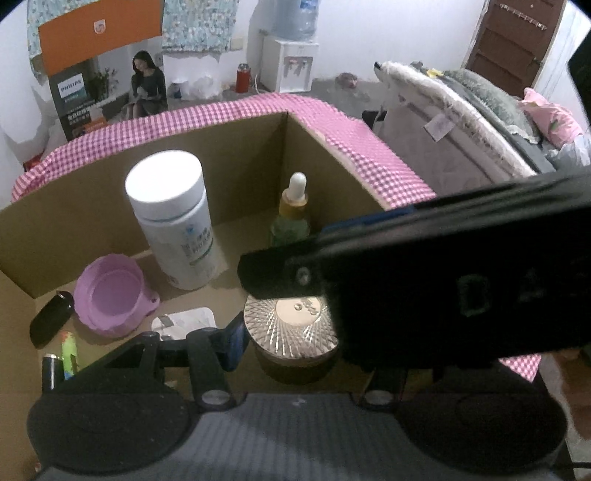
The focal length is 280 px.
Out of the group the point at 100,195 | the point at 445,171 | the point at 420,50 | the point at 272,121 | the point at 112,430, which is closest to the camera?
the point at 112,430

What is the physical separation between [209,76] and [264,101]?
129.0cm

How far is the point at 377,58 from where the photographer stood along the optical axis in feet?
5.489

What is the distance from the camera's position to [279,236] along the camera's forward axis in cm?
20.6

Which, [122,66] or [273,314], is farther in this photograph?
[122,66]

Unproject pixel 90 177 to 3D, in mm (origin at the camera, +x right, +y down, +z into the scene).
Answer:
(-150, -55, 153)

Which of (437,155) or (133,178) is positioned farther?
(437,155)

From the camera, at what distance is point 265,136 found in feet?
0.699

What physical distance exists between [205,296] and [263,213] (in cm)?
10.5

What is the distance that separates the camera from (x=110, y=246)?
20.6cm

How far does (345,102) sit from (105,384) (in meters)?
1.789

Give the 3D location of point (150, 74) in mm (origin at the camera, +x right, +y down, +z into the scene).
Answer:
(-521, -632, 725)

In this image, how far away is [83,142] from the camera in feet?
0.924

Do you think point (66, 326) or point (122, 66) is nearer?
point (66, 326)

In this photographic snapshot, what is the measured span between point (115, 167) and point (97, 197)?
29 mm

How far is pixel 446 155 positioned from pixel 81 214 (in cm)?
65.0

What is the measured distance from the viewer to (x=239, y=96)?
138.1 centimetres

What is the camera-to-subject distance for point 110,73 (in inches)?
24.72

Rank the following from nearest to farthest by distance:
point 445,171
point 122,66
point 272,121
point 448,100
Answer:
point 272,121 < point 448,100 < point 445,171 < point 122,66

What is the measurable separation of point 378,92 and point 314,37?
699 millimetres

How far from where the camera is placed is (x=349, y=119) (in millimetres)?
431

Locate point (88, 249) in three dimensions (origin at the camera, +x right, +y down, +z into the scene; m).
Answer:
(-0.185, -0.004, 0.194)

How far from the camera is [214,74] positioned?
135.1 centimetres
